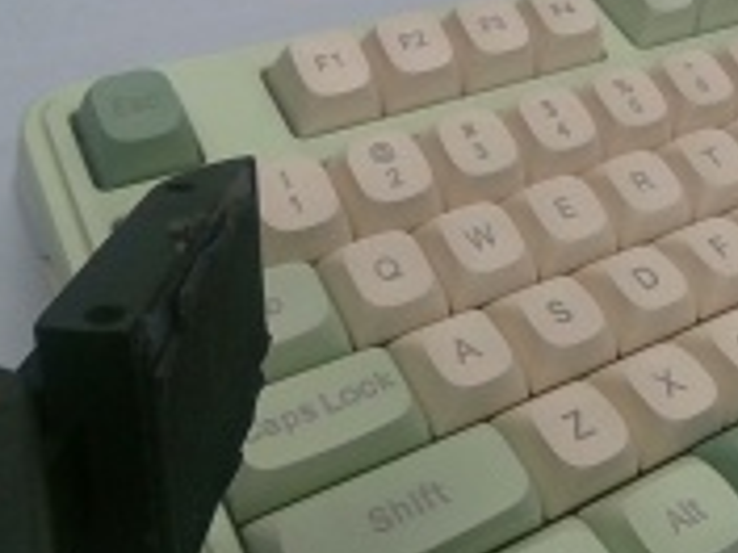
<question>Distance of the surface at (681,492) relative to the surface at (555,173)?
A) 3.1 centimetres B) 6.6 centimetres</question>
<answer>B</answer>
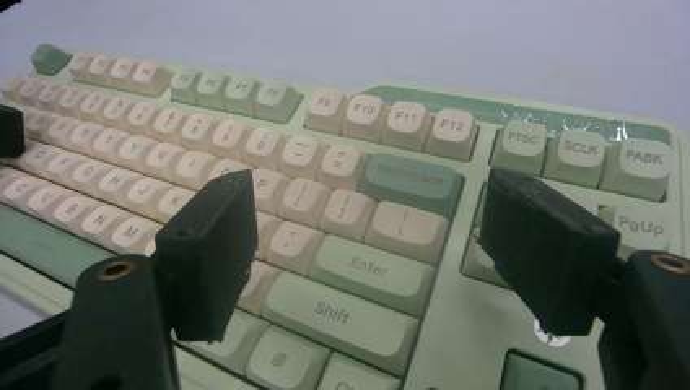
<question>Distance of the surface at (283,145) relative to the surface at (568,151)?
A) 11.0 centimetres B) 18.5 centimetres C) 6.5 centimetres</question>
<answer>A</answer>
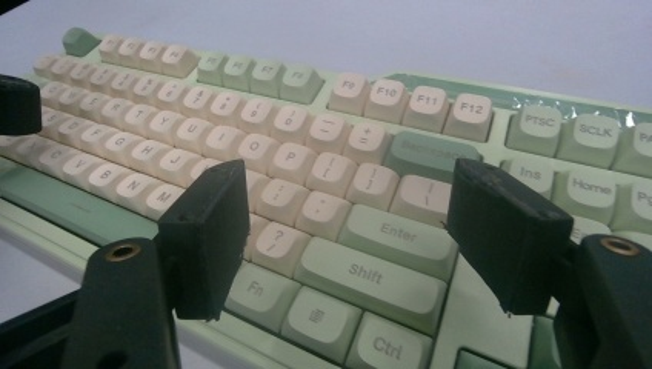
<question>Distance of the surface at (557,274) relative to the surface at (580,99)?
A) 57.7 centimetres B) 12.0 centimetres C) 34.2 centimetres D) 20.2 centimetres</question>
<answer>B</answer>
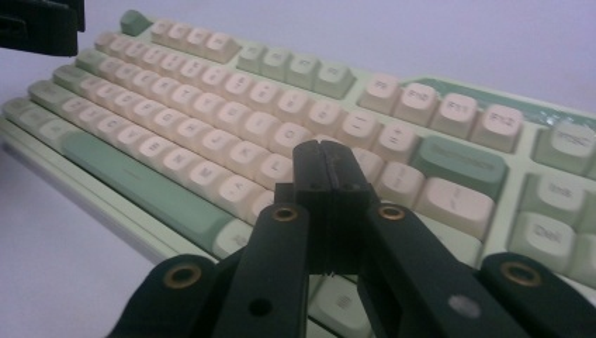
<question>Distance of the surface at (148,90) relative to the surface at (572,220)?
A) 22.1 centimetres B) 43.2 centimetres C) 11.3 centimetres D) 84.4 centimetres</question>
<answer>A</answer>
